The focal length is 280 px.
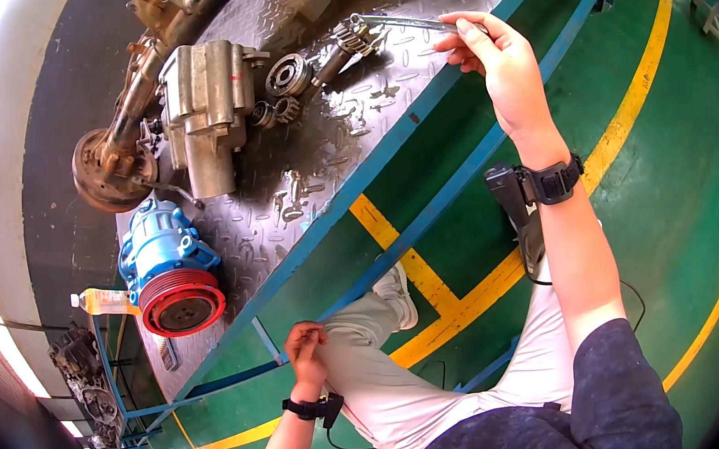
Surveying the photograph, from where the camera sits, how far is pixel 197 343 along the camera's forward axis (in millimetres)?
406

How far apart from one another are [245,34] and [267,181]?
379 millimetres

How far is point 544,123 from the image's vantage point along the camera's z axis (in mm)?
185

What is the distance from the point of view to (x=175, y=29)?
30.6cm

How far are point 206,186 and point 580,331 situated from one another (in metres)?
0.50

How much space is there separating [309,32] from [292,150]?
0.683ft

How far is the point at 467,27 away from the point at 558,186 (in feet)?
0.55

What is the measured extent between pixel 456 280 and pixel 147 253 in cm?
87.0

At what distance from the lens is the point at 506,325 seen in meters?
0.76

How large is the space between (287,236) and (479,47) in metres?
0.28

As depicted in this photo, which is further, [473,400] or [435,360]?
[435,360]

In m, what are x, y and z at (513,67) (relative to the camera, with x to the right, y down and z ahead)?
(0.129, -0.126, 0.176)

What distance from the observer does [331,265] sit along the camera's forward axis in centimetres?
115.4

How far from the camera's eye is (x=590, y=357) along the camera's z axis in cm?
18.5

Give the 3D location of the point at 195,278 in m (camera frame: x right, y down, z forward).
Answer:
(-0.204, 0.071, 0.301)

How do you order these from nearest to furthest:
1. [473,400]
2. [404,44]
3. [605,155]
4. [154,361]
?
[404,44], [473,400], [154,361], [605,155]

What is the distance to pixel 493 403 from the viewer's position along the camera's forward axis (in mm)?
410

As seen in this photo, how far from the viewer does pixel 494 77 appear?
0.19 metres

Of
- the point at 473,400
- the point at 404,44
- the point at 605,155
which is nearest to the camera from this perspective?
the point at 404,44

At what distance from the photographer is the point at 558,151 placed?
195 millimetres

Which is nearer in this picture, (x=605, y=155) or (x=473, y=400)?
(x=473, y=400)

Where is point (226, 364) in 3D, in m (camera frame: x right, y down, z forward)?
(-0.877, 0.961, 1.538)
